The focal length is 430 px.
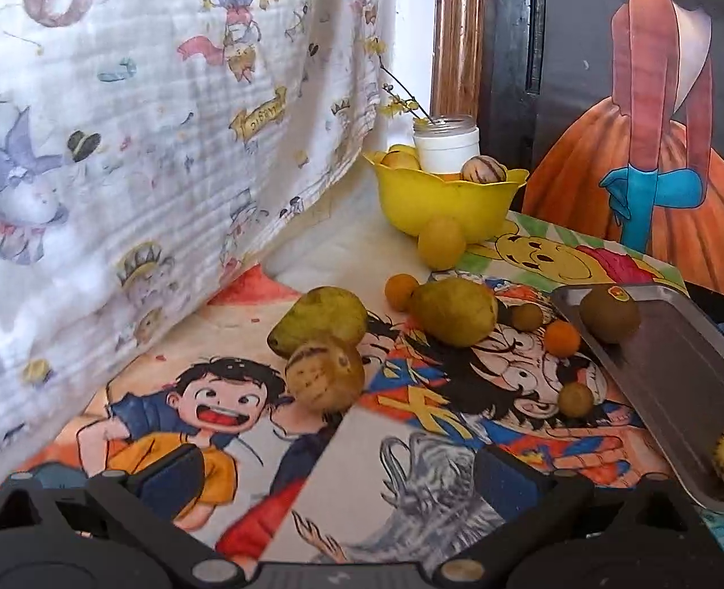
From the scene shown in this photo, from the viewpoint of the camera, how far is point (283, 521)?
18.7cm

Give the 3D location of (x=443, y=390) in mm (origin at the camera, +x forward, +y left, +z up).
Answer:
(290, -58, -67)

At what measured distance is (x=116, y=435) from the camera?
216 millimetres

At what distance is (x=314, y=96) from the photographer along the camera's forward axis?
38.8cm

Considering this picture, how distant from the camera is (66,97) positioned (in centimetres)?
13.6

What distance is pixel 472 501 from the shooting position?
0.20 m

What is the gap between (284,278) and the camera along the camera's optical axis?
1.391 ft

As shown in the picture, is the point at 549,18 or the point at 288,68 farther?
the point at 549,18

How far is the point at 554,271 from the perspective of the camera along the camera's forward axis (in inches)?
19.76

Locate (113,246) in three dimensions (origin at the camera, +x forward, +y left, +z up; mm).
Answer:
(184, 122, 27)

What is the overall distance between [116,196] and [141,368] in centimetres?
13.9

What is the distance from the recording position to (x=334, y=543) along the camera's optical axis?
17.8 cm

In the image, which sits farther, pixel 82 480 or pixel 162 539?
pixel 82 480

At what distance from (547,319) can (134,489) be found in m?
0.39

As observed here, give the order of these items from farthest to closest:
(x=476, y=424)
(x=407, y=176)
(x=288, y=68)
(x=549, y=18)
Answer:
(x=549, y=18), (x=407, y=176), (x=288, y=68), (x=476, y=424)

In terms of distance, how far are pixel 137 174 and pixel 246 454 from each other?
166 millimetres

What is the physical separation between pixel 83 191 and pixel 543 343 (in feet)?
1.18

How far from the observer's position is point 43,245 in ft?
0.48

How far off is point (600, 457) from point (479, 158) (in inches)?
13.43

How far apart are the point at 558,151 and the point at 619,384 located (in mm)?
644

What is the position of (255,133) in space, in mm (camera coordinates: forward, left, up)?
(273, 72, 114)

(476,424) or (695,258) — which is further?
(695,258)

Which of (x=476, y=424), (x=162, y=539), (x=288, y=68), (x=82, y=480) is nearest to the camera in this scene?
(x=162, y=539)
